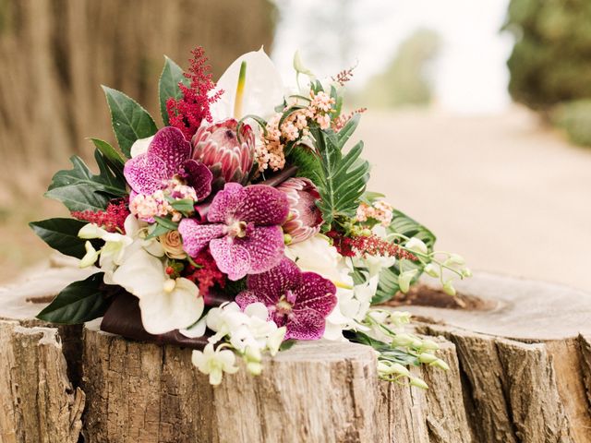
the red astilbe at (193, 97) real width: 41mm
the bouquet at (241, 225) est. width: 384mm
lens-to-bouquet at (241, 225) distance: 839mm
